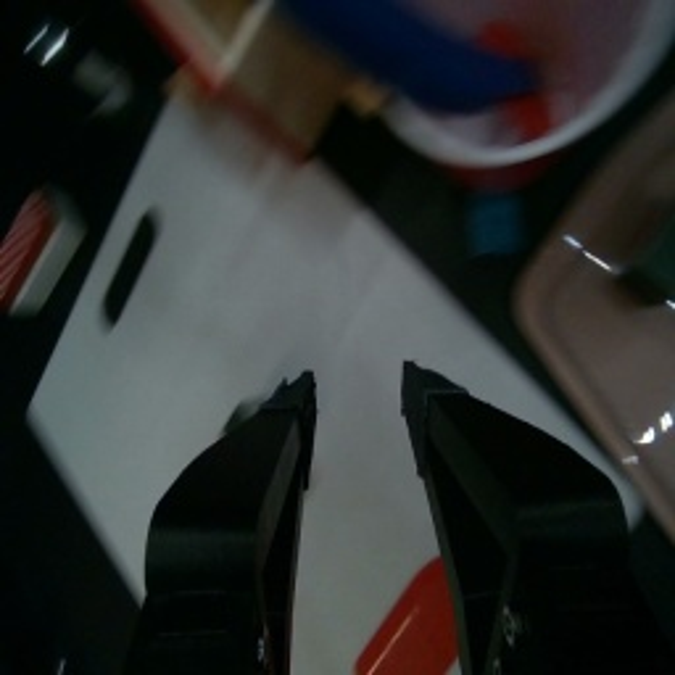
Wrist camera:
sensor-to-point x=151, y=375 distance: 13.7 inches
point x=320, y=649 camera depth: 10.7 inches
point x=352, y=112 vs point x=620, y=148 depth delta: 2.6 inches
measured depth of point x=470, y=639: 3.9 inches
